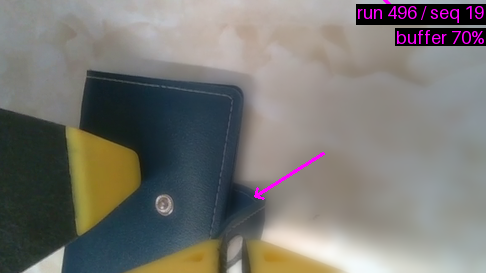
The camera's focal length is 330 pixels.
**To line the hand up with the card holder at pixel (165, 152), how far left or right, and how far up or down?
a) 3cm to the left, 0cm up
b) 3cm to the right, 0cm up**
a)

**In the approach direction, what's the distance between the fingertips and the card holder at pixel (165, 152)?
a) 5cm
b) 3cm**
a)

